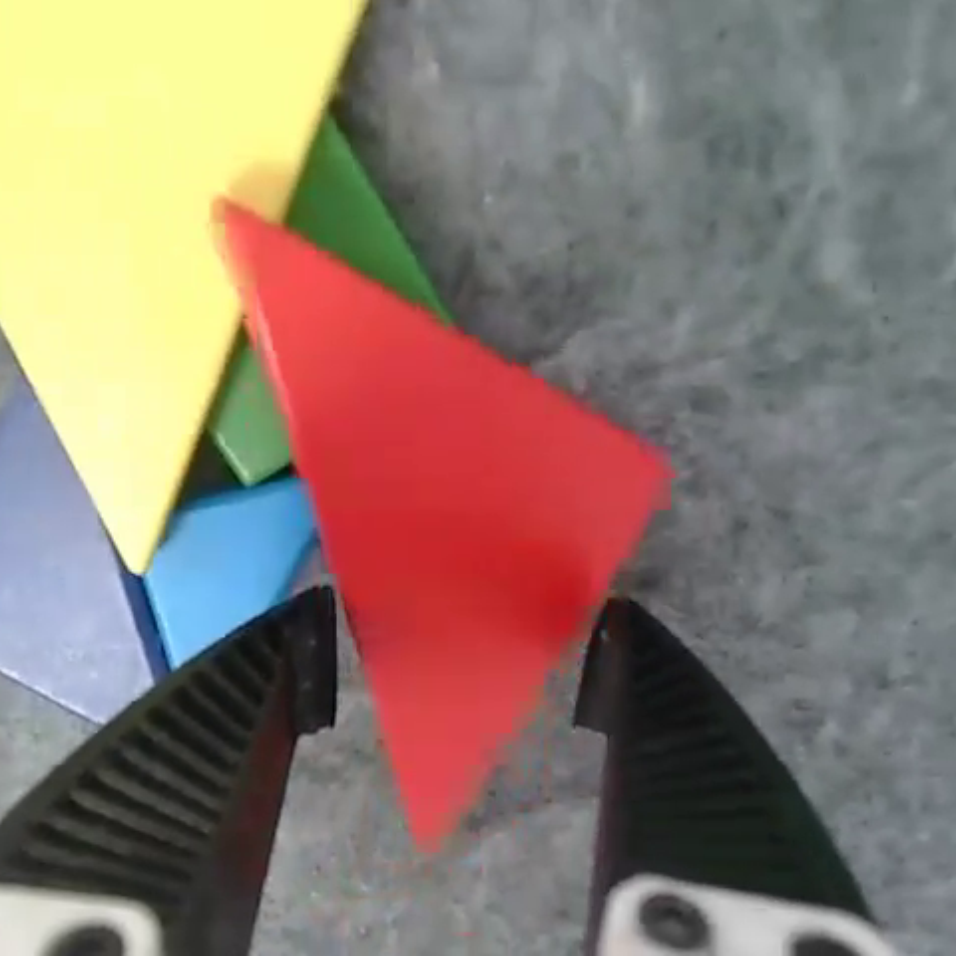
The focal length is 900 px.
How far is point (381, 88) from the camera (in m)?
0.120
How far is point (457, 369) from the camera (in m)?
0.108
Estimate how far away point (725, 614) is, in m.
0.139
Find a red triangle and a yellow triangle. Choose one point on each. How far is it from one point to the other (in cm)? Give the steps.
Red triangle: at (443, 480), depth ≈ 11.2 cm
Yellow triangle: at (104, 222), depth ≈ 11.2 cm
Gap across the image ≈ 5.3 cm
Depth gap = 11.2 - 11.2 = 0.0 cm
Straight-line distance = sqrt(gap across the image^2 + depth gap^2) = sqrt(5.3^2 + 0.0^2) = 5.3 cm
